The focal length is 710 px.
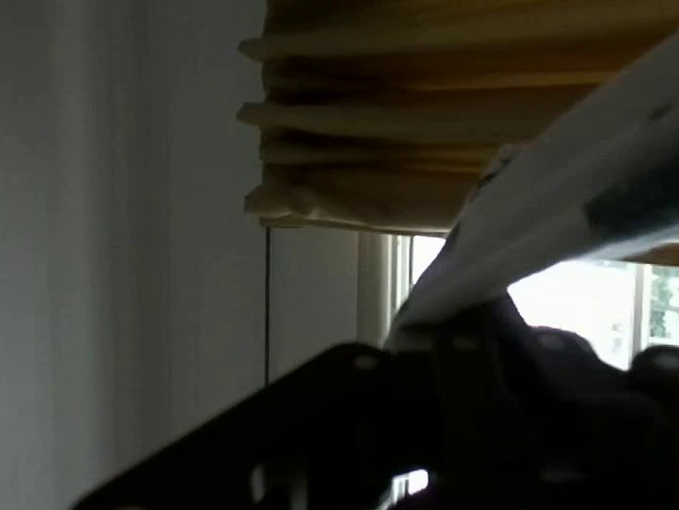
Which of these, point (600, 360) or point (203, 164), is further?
point (203, 164)

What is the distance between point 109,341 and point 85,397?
0.098m

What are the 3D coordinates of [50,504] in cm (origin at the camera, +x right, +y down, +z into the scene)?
(-46.0, 39.7, 114.8)

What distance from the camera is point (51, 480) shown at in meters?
1.149

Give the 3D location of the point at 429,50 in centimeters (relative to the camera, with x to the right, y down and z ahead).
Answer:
(11.4, -25.9, 89.3)

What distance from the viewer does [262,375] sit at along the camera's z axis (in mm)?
1127

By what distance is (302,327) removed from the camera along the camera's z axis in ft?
3.572

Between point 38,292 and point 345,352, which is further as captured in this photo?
point 38,292

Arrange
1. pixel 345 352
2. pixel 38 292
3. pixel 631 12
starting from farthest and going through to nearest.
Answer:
pixel 38 292 > pixel 631 12 > pixel 345 352

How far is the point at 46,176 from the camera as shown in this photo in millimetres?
1113

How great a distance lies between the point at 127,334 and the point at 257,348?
275 millimetres

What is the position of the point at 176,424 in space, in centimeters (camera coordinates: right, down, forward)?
(-28.6, 29.6, 126.1)

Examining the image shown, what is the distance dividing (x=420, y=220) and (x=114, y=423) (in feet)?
2.326

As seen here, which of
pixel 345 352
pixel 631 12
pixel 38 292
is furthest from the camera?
pixel 38 292

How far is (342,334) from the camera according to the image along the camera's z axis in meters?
1.071

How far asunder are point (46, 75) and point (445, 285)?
1113mm

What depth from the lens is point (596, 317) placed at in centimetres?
100.0

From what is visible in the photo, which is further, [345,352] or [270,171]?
[270,171]

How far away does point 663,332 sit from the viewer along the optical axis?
0.946 meters

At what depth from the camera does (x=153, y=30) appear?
1.215 meters

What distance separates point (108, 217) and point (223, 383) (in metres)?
0.343

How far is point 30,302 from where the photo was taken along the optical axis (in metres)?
1.101

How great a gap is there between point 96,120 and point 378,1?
0.527 meters
